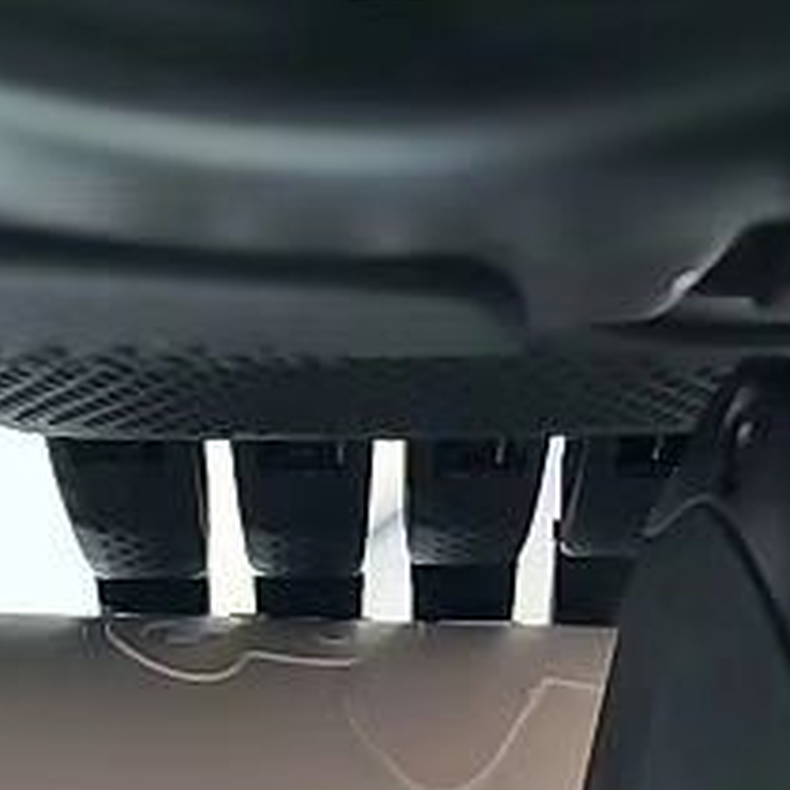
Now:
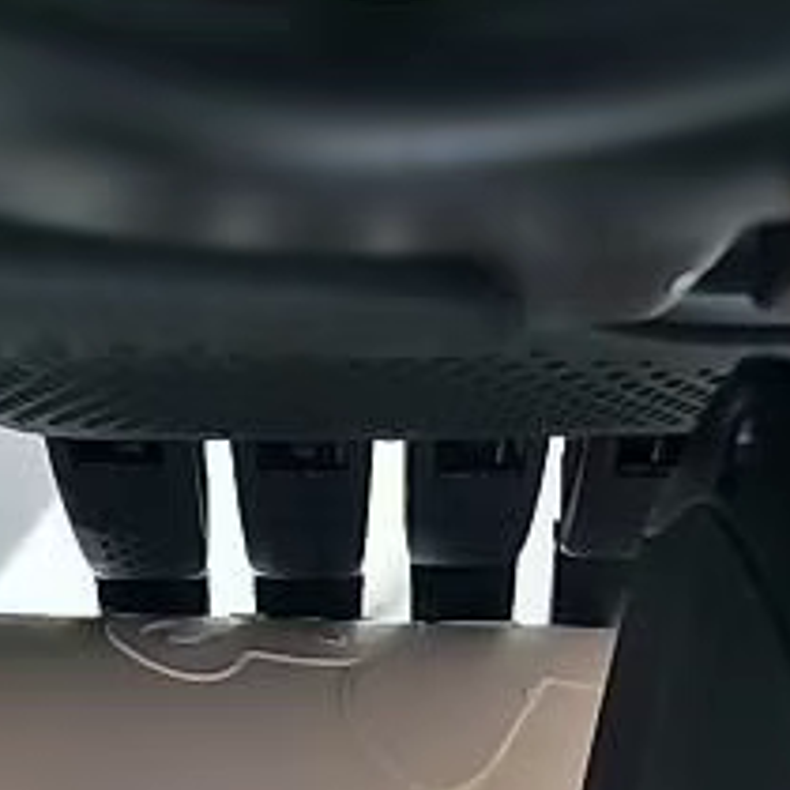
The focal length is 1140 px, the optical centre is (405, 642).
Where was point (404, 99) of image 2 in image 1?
on the gripper
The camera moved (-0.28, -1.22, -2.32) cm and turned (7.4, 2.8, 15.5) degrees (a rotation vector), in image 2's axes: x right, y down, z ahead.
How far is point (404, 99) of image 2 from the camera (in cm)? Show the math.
Same point in image 1: it moves with the camera, so can't triangulate
Depth ≈ 5.2 cm
